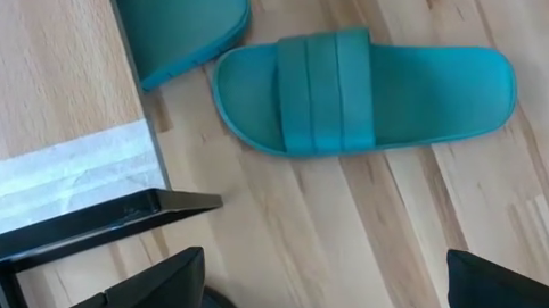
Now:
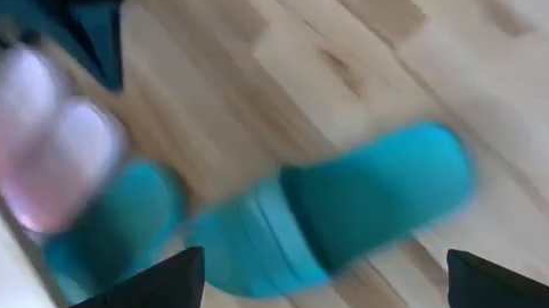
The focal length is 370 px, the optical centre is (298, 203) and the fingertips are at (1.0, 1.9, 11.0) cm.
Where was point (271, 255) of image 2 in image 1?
[329, 108]
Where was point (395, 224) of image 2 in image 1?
[431, 128]
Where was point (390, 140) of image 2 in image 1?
[455, 52]
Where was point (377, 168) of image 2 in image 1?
[434, 71]
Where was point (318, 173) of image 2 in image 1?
[382, 51]
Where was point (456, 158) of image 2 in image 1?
[503, 88]
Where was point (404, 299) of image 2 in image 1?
[404, 201]
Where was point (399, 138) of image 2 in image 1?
[467, 54]
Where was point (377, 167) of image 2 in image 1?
[434, 70]
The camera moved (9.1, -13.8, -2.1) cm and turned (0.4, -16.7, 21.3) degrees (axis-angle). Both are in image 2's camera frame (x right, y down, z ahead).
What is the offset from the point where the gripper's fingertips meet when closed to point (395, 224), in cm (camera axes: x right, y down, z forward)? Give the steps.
Same point in image 1: (431, 128)
Lens distortion: small
Corrected for the turn = (431, 128) rotated by (-0.4, 16.7, -21.3) degrees = (523, 48)
Disparity in y = 48 - 224 = -176 px
Pixels from centre = 48 - 203 = -155 px
Depth = (focal length × move down - pixels from centre × move ahead) / disparity = (370 × (-13.8) - (-155) × (-2.1)) / (-176) = (-5106 - 325.5) / (-176) = -5431.5 / (-176) = 30.9 cm
Right of the camera = (x - centre x) × depth / focal length = (395 - 298) × 30.9 / 370 = 8.1 cm
Down from the camera = (y - centre y) × depth / focal length = (224 - 203) × 30.9 / 370 = 1.8 cm
Offset = (right, down, depth) - fingertips = (8.1, 1.8, 30.9) - (1.0, 1.9, 11.0) = (7.1, -0.1, 19.9) cm
Would closing now pinch that exact spot? no
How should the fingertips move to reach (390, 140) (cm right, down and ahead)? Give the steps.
Same point in image 1: (455, 52)
Lens distortion: small
Corrected for the turn = (455, 52) rotated by (-0.4, 16.7, -21.3) degrees = (518, -45)
Disparity in y = -45 - 140 = -185 px
Pixels from centre = -45 - 203 = -248 px
Depth = (focal length × move down - pixels from centre × move ahead) / disparity = (370 × (-13.8) - (-248) × (-2.1)) / (-185) = (-5106 - 520.8) / (-185) = -5626.8 / (-185) = 30.4 cm
Right of the camera = (x - centre x) × depth / focal length = (390 - 298) × 30.4 / 370 = 7.6 cm
Down from the camera = (y - centre y) × depth / focal length = (140 - 203) × 30.4 / 370 = -5.2 cm
Offset = (right, down, depth) - fingertips = (7.6, -5.2, 30.4) - (1.0, 1.9, 11.0) = (6.6, -7.1, 19.4) cm
Would closing now pinch that exact spot? no
